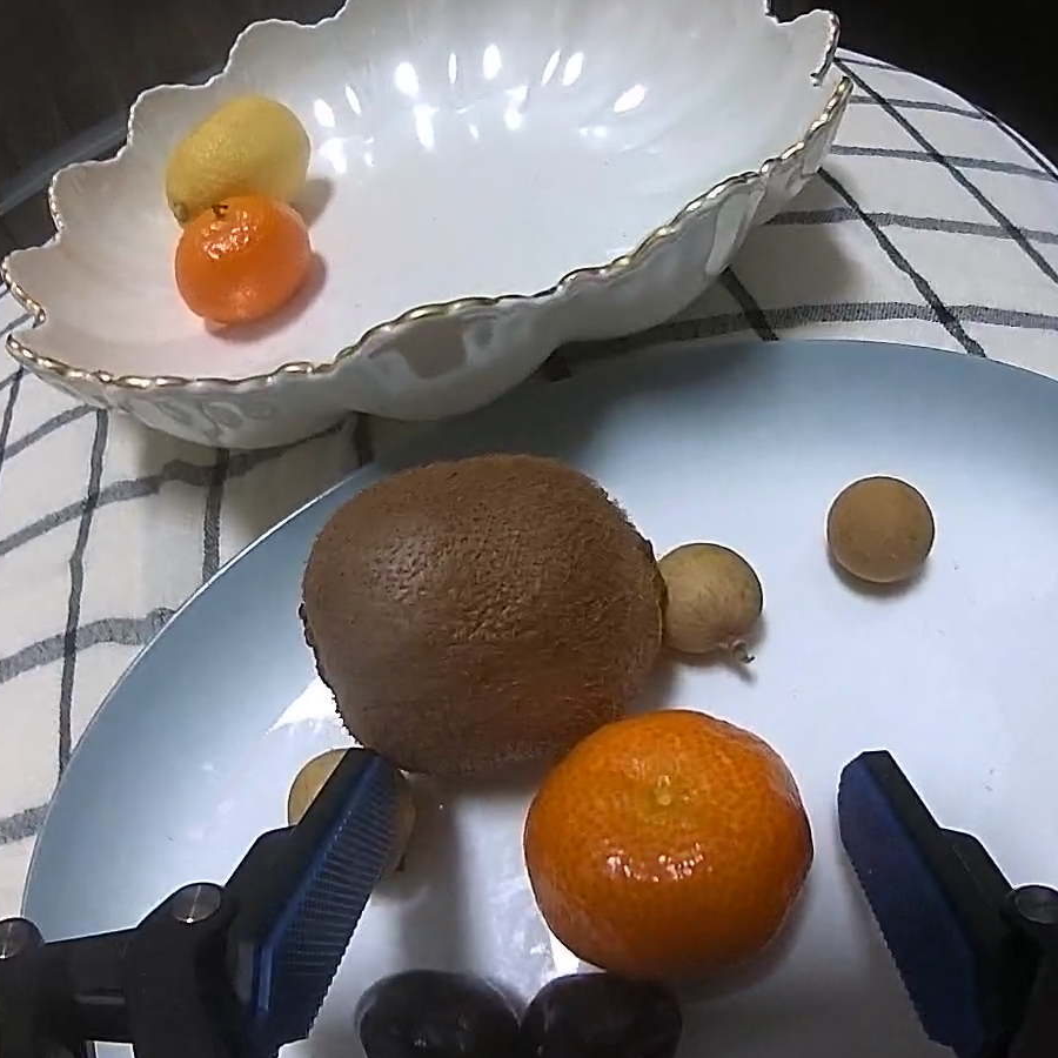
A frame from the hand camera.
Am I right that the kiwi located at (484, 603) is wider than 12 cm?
No.
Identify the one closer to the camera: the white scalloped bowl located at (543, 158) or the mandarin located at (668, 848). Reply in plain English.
The mandarin is nearer the lens.
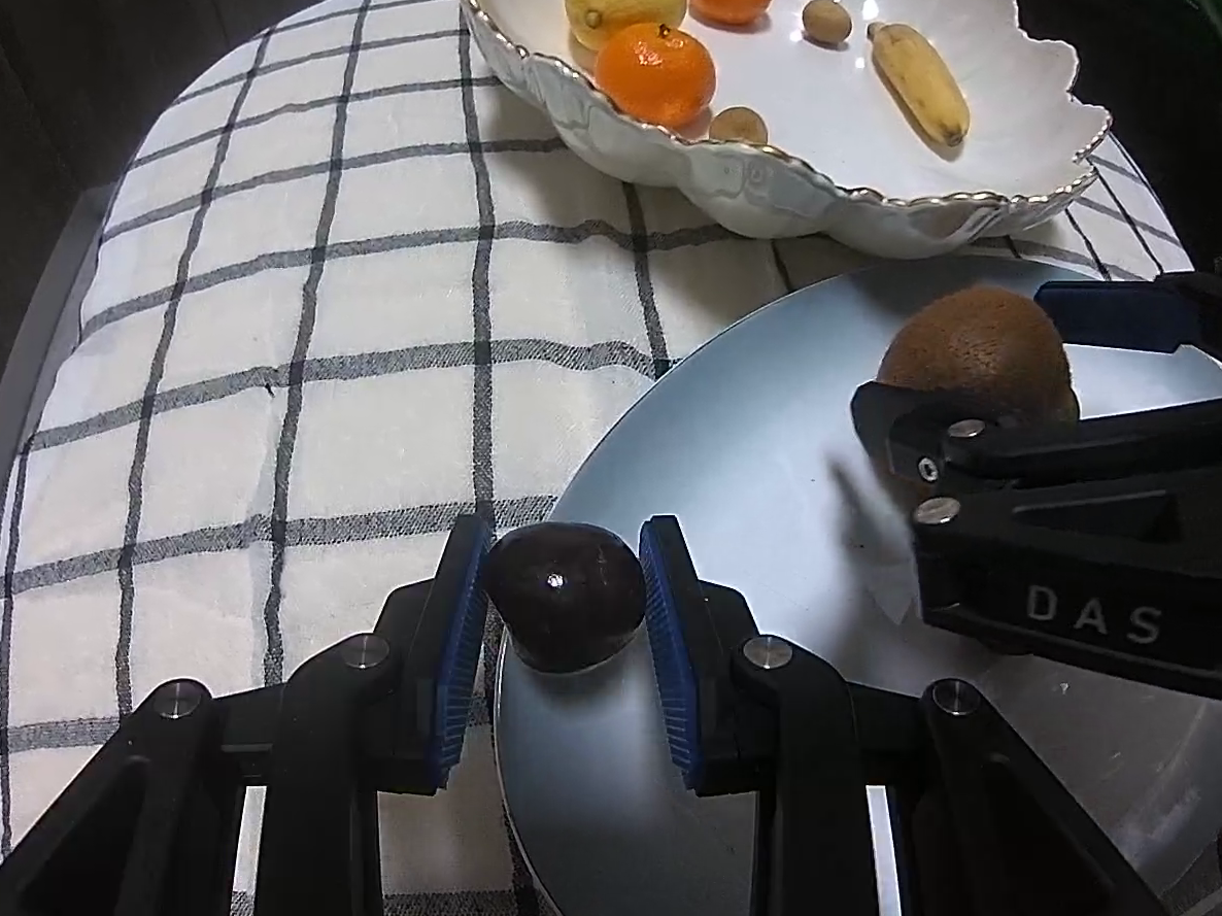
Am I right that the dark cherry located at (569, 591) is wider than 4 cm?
No.
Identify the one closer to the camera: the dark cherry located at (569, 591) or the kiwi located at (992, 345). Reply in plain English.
The dark cherry is nearer the lens.
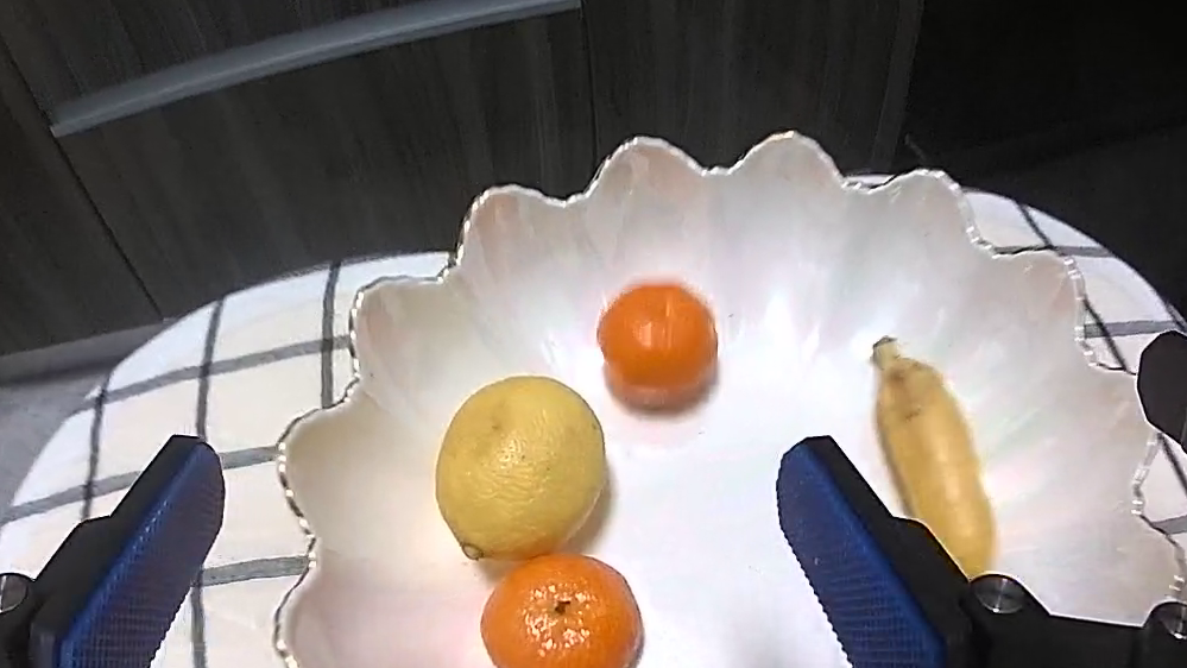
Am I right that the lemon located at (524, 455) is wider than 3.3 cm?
Yes.
